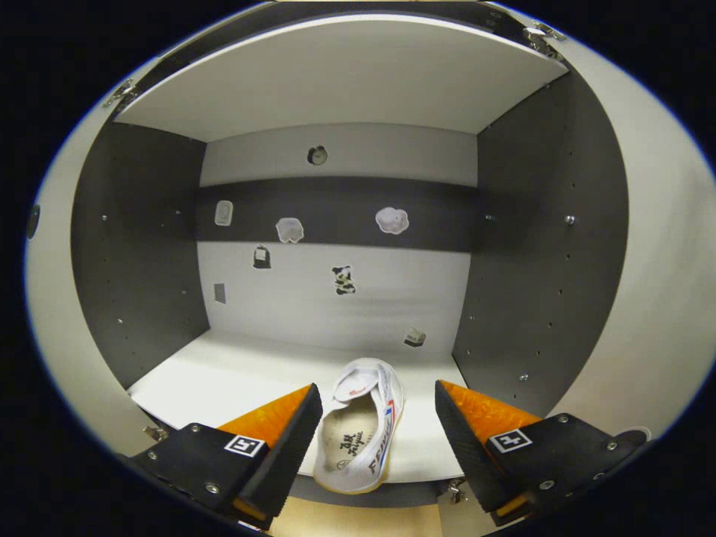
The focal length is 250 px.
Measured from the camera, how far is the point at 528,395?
0.476ft

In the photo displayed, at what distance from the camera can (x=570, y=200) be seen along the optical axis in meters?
0.122

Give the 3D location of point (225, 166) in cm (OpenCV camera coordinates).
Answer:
(-24.3, -20.9, 34.7)

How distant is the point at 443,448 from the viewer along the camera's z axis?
17.8cm

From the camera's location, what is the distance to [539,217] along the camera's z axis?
6.66 inches

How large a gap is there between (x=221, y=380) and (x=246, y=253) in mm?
242

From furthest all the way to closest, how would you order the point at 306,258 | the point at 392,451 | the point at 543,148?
the point at 306,258
the point at 392,451
the point at 543,148

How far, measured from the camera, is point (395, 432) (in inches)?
8.37

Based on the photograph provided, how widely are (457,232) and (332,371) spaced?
0.317 metres

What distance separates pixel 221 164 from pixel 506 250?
47.8cm

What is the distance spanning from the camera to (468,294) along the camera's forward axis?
0.350 metres

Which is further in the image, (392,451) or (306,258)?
(306,258)

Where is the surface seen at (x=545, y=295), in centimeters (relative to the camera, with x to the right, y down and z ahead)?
(16.1, 2.6, 15.7)

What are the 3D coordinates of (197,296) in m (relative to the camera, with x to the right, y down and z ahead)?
(-0.323, 0.060, 0.395)

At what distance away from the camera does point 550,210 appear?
152mm

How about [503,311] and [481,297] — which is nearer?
[503,311]

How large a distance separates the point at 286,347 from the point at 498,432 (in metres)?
0.401

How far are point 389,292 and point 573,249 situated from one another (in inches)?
11.07

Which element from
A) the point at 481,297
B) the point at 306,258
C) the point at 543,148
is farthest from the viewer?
the point at 306,258

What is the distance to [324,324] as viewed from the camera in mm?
400

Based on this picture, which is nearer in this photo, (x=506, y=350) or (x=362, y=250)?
(x=506, y=350)

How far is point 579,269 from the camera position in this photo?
116 millimetres

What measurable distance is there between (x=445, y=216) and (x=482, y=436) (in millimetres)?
330
